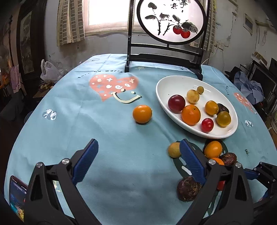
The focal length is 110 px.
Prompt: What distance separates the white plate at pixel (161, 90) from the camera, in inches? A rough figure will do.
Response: ~11 in

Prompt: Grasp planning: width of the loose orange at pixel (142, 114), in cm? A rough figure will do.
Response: ~4 cm

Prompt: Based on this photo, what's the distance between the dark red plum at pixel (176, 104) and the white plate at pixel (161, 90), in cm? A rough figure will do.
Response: ~8 cm

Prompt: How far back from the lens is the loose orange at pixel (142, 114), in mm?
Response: ~204 mm

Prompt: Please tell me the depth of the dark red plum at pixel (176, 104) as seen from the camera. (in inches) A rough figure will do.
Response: ~9 in

